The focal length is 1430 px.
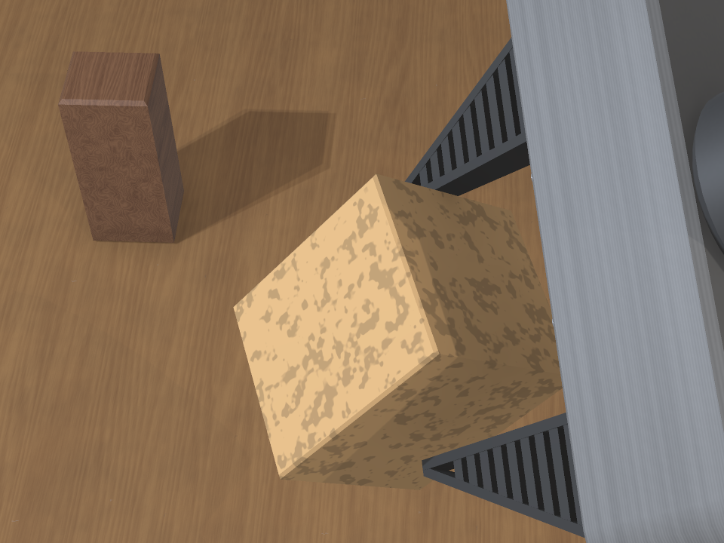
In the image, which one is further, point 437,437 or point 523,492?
point 437,437

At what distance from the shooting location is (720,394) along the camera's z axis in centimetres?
27.1

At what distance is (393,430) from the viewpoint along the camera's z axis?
353mm

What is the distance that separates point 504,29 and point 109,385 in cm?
70.1

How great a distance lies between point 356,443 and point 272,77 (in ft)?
4.747

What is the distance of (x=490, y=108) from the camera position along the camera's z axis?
0.352 meters

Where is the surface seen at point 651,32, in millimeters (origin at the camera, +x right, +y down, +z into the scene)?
(60, -50, 296)

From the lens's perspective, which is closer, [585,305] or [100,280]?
[585,305]

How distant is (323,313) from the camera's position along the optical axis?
1.168 feet

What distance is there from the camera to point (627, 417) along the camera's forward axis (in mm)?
285

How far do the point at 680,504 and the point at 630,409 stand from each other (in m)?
0.022

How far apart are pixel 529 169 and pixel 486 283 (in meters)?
1.317

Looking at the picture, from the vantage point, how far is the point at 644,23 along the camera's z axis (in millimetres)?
298

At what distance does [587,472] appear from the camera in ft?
0.953

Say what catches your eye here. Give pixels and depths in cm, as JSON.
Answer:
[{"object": "box", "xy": [397, 337], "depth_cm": 33.5}]

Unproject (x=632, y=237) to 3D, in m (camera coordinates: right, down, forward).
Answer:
(0.055, -0.007, 0.292)

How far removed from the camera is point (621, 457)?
28.5cm

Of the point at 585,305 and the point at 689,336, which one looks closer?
the point at 689,336
